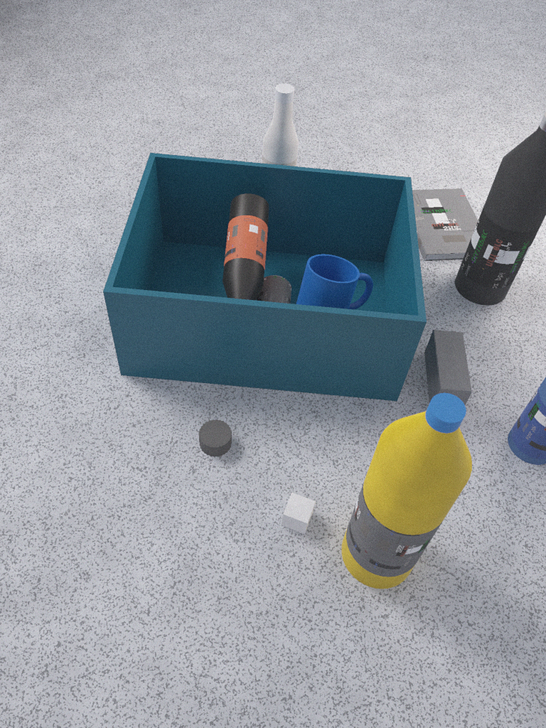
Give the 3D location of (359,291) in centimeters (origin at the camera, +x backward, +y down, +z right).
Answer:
(-104.0, -11.9, 14.2)

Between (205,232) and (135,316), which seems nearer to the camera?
(135,316)

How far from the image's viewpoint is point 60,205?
113.6 cm

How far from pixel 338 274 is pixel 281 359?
0.143 meters

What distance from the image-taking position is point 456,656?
698 mm

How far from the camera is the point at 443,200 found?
3.893 feet

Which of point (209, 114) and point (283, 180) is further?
point (209, 114)

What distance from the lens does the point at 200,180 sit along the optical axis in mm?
986

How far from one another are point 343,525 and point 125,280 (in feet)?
1.403

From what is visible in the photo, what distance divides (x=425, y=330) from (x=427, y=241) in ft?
0.658

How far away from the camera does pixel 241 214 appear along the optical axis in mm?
937

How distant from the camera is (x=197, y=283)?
1.030 m

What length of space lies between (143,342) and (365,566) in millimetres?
402

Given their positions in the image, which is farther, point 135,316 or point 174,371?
point 174,371

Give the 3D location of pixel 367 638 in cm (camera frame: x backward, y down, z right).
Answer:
(-70.4, 30.6, 10.6)

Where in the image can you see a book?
[443,223]

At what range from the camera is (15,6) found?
161.4cm

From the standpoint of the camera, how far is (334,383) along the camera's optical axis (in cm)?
88.8

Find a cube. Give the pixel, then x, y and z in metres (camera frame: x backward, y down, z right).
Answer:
[298,512], at (-0.759, 0.179, 0.030)
